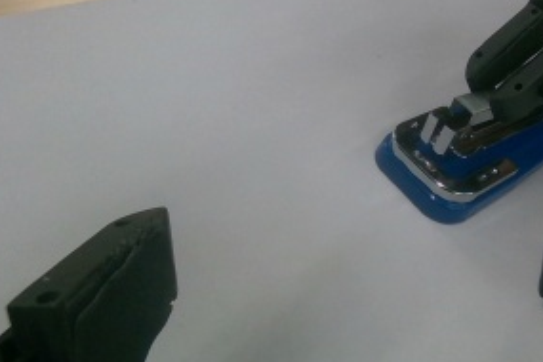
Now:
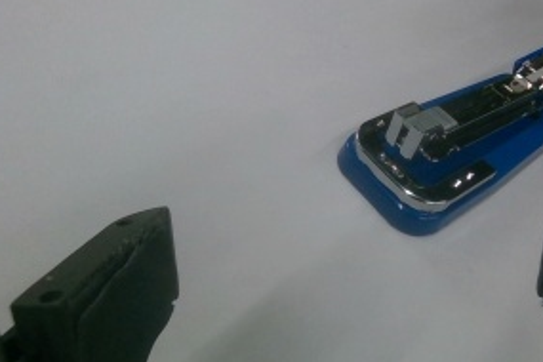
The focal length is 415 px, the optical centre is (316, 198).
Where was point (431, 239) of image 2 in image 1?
[459, 227]
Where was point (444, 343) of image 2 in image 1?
[473, 315]
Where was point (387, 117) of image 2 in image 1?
[421, 118]
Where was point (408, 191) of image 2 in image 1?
[440, 183]
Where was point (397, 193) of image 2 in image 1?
[429, 185]
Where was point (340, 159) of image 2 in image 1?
[377, 155]
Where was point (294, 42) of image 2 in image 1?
[332, 53]
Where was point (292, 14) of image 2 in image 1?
[329, 27]
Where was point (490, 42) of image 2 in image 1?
hidden
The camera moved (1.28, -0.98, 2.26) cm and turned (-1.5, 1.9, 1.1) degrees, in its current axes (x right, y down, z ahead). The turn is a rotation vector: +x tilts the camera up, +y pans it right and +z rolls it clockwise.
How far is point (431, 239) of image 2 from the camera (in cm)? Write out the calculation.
Match in image 1: (459, 227)
Lens distortion: small
With the camera's turn undone = (459, 227) rotated by (1.5, -1.9, -1.1) degrees = (444, 213)
Disparity in y = 213 − 239 = -26 px
Pixels from centre = 213 − 198 = 15 px
Depth = (focal length × move down − pixels from centre × move ahead) ÷ disparity = (415 × (-0.98) − 15 × 2.26) ÷ (-26) = (-406.7 − 33.9) ÷ (-26) = -440.6 ÷ (-26) = 16.9 cm
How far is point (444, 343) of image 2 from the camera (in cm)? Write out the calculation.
Match in image 1: (473, 315)
Lens distortion: small
With the camera's turn undone = (473, 315) rotated by (1.5, -1.9, -1.1) degrees = (459, 299)
Disparity in y = 299 − 343 = -44 px
Pixels from centre = 299 − 198 = 101 px
Depth = (focal length × move down − pixels from centre × move ahead) ÷ disparity = (415 × (-0.98) − 101 × 2.26) ÷ (-44) = (-406.7 − 228.26) ÷ (-44) = -634.96 ÷ (-44) = 14.4 cm
